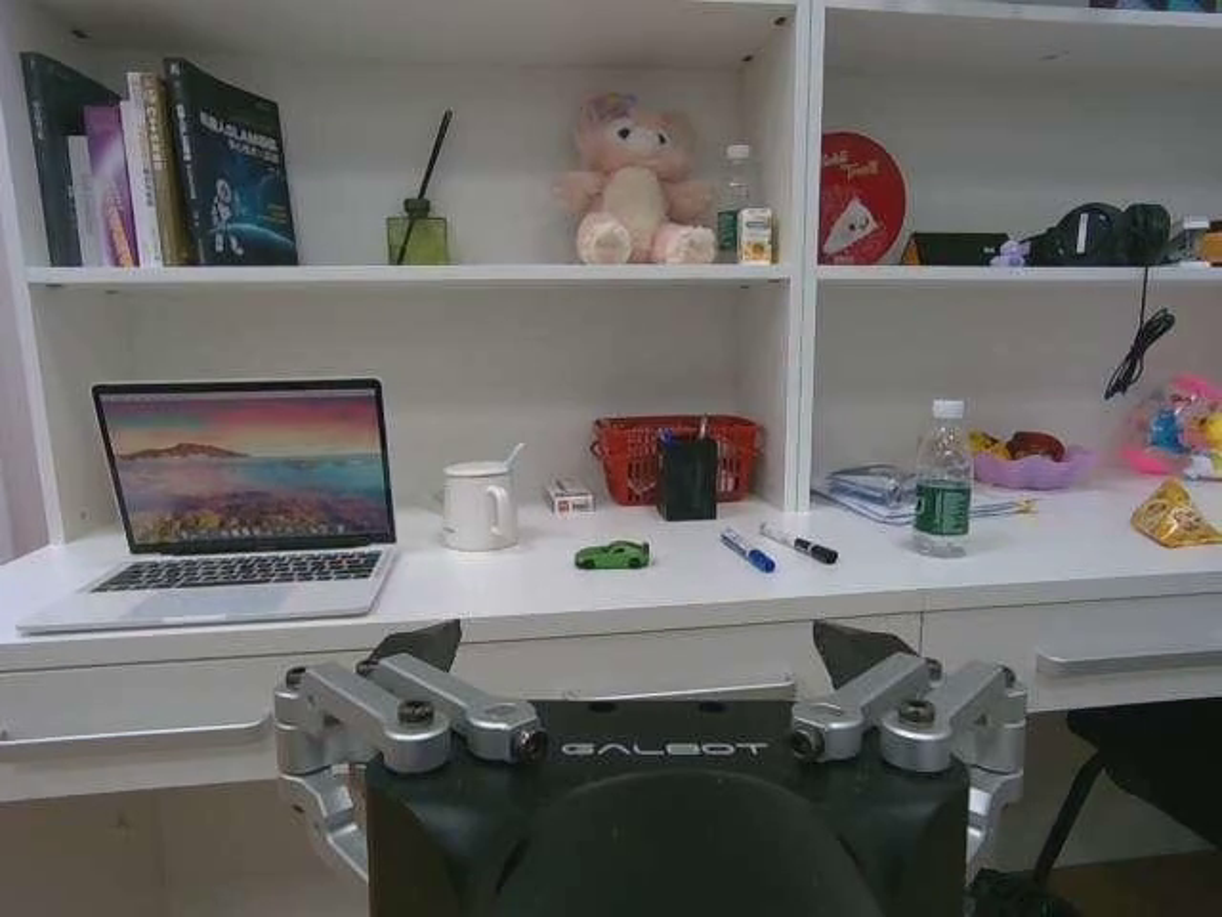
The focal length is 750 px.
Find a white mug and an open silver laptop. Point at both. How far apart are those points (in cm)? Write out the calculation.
White mug: at (478, 507), depth ≈ 89.0 cm
Open silver laptop: at (239, 497), depth ≈ 84.3 cm
Difference in the image plane ≈ 26.4 cm
Depth difference = 89.0 − 84.3 = 4.7 cm
Straight-line distance = √(difference in the image plane² + depth difference²) = √(26.4² + 4.7²) = 26.8 cm
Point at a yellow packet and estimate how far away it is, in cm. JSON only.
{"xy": [1169, 516], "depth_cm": 89.3}
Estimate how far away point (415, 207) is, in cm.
112.6
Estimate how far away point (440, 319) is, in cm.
119.7
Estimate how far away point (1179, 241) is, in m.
1.170
